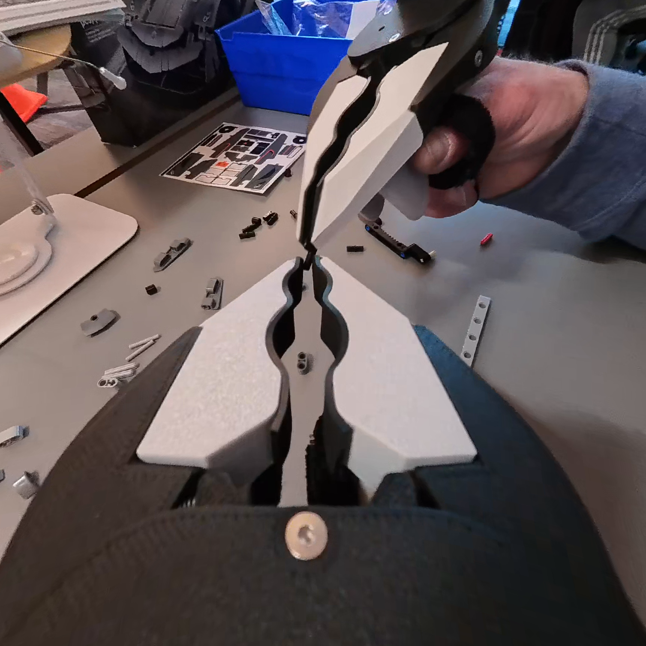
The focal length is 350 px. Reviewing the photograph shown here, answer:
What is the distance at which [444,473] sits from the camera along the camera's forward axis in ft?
0.21

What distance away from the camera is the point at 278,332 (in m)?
0.10

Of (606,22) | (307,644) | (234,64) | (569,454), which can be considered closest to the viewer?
(307,644)

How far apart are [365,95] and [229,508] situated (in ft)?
0.58

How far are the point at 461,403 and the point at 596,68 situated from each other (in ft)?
0.75

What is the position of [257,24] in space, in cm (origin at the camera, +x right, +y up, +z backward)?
(-10.3, 46.7, -49.6)

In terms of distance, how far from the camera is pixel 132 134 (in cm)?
45.9

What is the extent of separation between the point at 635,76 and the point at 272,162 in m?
0.34

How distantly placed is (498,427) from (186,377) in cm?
6.7

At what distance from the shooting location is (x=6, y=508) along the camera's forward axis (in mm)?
215

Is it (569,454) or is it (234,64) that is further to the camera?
(234,64)

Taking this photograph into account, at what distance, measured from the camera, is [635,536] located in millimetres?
194

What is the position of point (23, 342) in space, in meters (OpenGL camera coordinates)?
(-0.257, -0.015, -0.286)

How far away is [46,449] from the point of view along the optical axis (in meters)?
0.23

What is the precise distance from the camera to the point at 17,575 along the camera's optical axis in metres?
0.05

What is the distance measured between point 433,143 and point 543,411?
18.3cm

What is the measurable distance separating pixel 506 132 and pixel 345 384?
0.579 feet

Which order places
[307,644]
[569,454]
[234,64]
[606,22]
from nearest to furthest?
[307,644], [569,454], [234,64], [606,22]

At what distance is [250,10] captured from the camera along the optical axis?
1.765 ft

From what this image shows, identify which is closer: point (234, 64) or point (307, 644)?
point (307, 644)

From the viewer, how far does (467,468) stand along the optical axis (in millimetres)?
65

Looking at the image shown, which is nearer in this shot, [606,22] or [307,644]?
[307,644]

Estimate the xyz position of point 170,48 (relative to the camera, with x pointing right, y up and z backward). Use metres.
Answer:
(-0.219, 0.394, -0.453)
